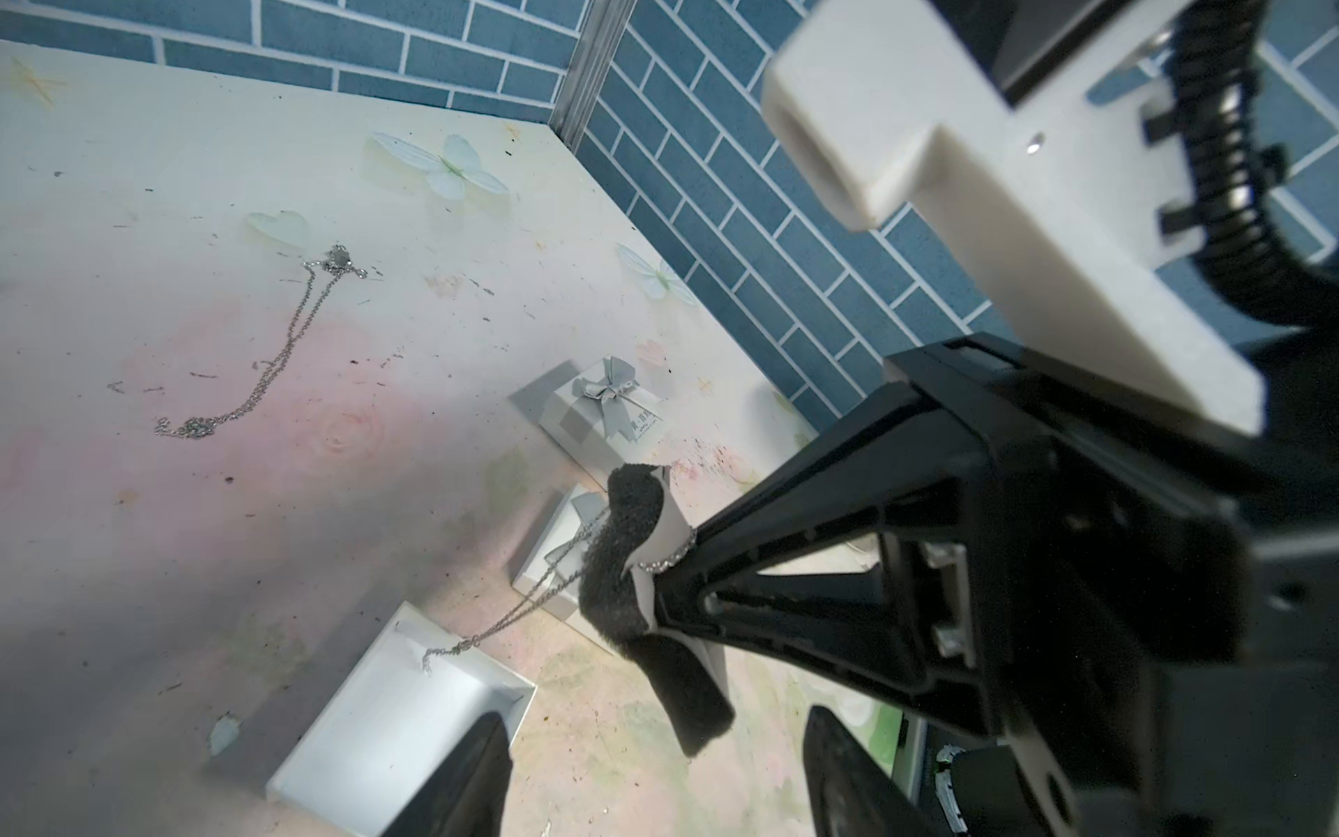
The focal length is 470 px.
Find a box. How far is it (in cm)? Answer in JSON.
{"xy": [607, 440], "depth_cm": 31.4}
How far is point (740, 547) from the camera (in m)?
0.11
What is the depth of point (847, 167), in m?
0.08
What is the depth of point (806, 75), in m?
0.07
